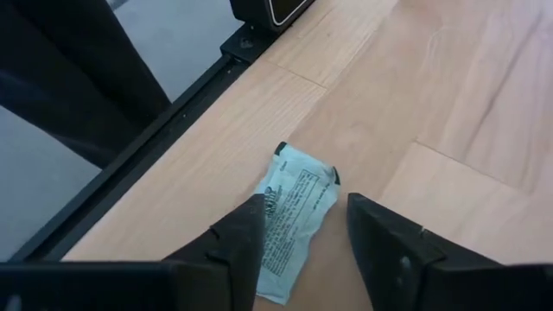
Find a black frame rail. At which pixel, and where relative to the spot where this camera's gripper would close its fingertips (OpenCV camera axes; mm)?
[164, 130], offset (-59, -30, 10)

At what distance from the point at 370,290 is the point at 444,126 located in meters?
0.067

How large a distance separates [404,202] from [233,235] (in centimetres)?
6.0

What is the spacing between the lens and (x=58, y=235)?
106 mm

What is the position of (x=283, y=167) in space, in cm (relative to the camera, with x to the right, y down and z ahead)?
(0.2, 0.4, 10.3)

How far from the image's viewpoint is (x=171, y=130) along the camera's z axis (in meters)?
0.118

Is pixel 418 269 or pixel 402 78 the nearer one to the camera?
pixel 418 269

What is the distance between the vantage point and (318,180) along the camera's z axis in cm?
9.9

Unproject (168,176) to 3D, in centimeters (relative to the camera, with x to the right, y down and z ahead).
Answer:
(-4.3, 0.8, 10.9)

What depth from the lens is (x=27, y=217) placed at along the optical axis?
93.7cm

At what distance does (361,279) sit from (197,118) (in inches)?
3.46

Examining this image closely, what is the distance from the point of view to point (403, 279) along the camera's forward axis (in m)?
0.067

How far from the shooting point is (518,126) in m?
0.103

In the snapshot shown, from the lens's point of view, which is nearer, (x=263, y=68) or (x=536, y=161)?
(x=536, y=161)

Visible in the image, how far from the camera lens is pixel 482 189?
94mm

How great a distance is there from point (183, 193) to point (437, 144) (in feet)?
0.318

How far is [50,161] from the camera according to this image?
101.4cm

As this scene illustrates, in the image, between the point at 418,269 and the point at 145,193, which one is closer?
the point at 418,269
